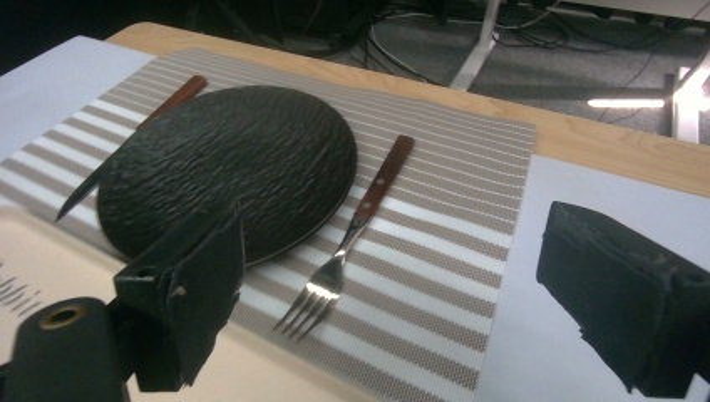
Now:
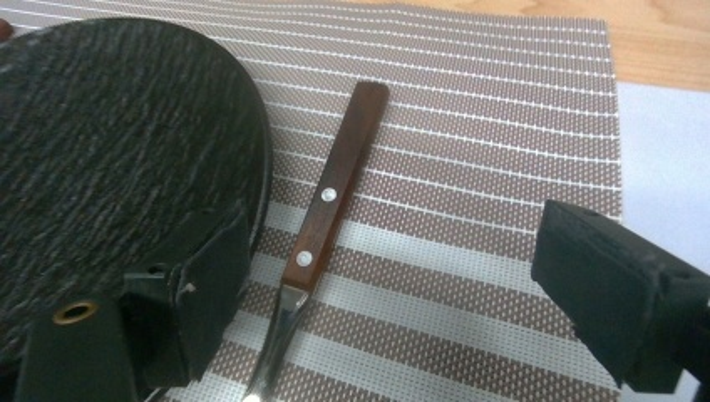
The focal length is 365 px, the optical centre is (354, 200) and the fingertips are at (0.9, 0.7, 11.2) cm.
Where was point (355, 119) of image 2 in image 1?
[397, 152]
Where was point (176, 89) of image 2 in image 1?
[306, 125]
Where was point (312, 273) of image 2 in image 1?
[369, 213]
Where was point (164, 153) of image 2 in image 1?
[298, 153]
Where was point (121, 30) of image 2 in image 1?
[279, 93]
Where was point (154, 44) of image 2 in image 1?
[296, 103]
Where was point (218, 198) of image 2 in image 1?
[328, 174]
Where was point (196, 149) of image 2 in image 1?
[315, 153]
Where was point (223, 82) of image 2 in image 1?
[333, 124]
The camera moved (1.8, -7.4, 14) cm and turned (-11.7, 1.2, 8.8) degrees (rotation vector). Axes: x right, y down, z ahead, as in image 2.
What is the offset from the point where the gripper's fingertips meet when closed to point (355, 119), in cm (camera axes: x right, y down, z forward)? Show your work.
Same point in image 1: (397, 152)
Lens distortion: small
Corrected for the turn = (397, 152) rotated by (11.7, -1.2, -8.8) degrees = (377, 68)
Disparity in y = 68 − 119 = -51 px
Pixels from centre = 68 − 200 = -132 px
Depth = (focal length × move down − pixels from centre × move ahead) ÷ disparity = (365 × (-7.4) − (-132) × 14) ÷ (-51) = (-2701 − (-1848)) ÷ (-51) = -853 ÷ (-51) = 16.7 cm
Right of the camera = (x − centre x) × depth ÷ focal length = (355 − 354) × 16.7 ÷ 365 = 0.0 cm
Down from the camera = (y − centre y) × depth ÷ focal length = (119 − 200) × 16.7 ÷ 365 = -3.7 cm
Offset = (right, down, depth) − fingertips = (0.0, -3.7, 16.7) − (0.9, 0.7, 11.2) = (-0.9, -4.4, 5.5) cm
Would the fingertips close on that exact spot? no
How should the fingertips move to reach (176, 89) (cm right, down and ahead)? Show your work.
Same point in image 1: (306, 125)
Lens distortion: small
Corrected for the turn = (306, 125) rotated by (11.7, -1.2, -8.8) degrees = (277, 52)
Disparity in x = 277 − 176 = 101 px
Pixels from centre = 277 − 354 = -77 px
Depth = (focal length × move right − pixels from centre × move ahead) ÷ disparity = (365 × 1.8 − (-77) × 14) ÷ 101 = (657 − (-1078)) ÷ 101 = 1735 ÷ 101 = 17.2 cm
Right of the camera = (x − centre x) × depth ÷ focal length = (176 − 354) × 17.2 ÷ 365 = -8.4 cm
Down from the camera = (y − centre y) × depth ÷ focal length = (89 − 200) × 17.2 ÷ 365 = -5.2 cm
Offset = (right, down, depth) − fingertips = (-8.4, -5.2, 17.2) − (0.9, 0.7, 11.2) = (-9.3, -5.9, 6.0) cm
Would the fingertips close on that exact spot? no
